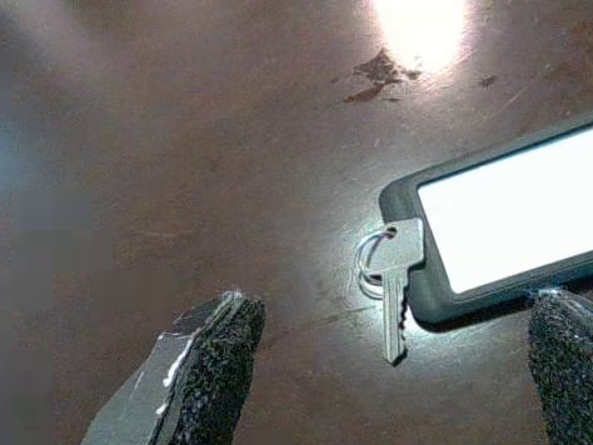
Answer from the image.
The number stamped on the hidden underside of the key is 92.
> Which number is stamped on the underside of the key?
92
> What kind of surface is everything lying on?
A dark brown, worn surface
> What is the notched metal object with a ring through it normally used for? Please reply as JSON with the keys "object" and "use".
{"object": "key", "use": "opening and closing a lock"}
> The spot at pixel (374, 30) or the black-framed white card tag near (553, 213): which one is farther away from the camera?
the spot at pixel (374, 30)
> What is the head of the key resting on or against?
The head of the key is at the edge of the dark-framed object with the bright white face.
